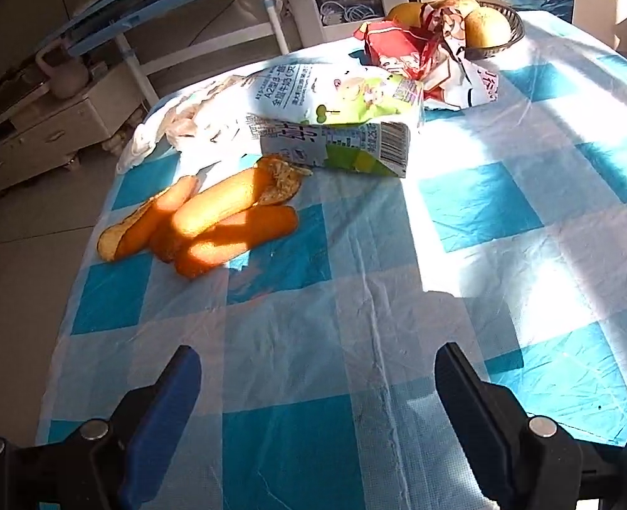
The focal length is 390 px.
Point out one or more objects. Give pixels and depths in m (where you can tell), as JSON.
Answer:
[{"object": "fruit bowl", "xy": [486, 19], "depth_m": 0.281}, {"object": "red snack wrapper", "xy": [413, 50], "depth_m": 0.272}, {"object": "flattened milk carton", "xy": [343, 132], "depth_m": 0.210}, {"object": "crumpled white plastic bag", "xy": [192, 120], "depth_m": 0.264}, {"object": "blue checked tablecloth", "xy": [444, 334]}]

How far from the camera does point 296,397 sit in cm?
15.0

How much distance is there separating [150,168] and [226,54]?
4.436ft

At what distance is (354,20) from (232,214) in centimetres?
110.8

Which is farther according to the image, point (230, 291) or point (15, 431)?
point (15, 431)

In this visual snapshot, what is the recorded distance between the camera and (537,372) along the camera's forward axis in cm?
12.8

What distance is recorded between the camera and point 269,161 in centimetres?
22.5

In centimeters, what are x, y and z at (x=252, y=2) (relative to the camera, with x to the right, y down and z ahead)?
(-22.8, -93.8, 119.8)

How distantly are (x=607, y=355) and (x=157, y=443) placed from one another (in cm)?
16.1

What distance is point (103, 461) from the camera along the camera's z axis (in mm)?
64

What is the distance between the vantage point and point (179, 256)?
20.5cm

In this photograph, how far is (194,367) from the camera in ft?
0.351

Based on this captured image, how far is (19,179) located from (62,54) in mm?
808

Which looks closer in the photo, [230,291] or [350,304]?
[350,304]

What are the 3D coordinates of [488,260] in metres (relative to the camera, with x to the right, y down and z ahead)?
(0.082, 0.003, 0.168)

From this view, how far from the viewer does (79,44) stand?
91.5 centimetres

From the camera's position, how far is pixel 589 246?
0.507 ft

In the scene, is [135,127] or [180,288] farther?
[135,127]
